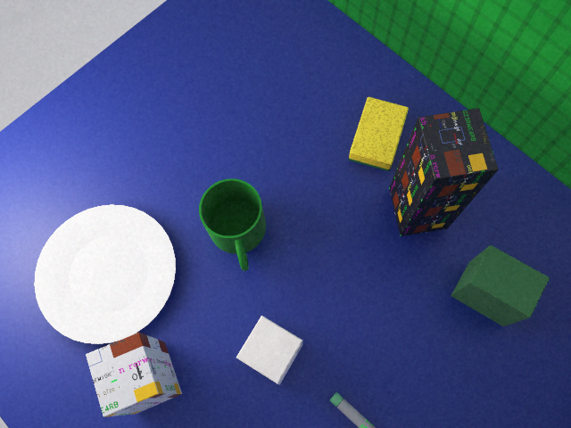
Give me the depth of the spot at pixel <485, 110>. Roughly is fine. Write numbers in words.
Forty-four inches.
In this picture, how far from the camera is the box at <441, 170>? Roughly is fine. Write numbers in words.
Twenty-three inches.
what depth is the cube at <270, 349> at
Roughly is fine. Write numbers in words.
Twenty-seven inches.
